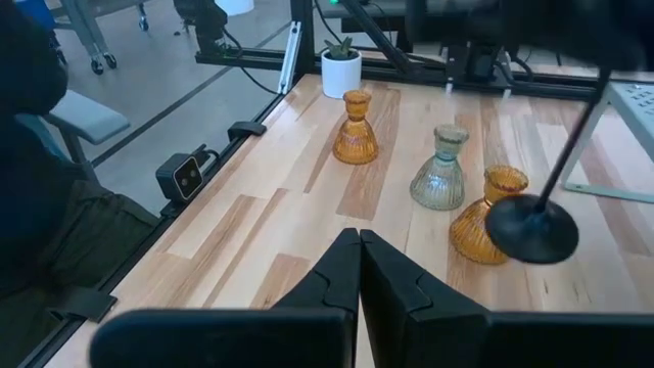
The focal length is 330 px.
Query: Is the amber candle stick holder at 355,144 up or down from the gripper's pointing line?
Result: down
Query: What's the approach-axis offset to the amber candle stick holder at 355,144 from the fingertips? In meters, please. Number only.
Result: 0.364
